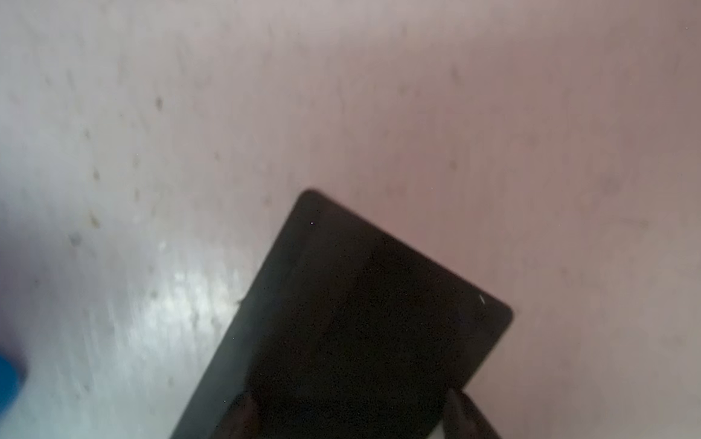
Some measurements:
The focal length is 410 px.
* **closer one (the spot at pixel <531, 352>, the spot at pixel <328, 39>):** the spot at pixel <328, 39>
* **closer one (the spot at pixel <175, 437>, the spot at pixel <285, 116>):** the spot at pixel <285, 116>
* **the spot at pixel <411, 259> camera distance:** 88 mm
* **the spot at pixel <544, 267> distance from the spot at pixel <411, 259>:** 29 mm
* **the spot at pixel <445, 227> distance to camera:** 86 mm
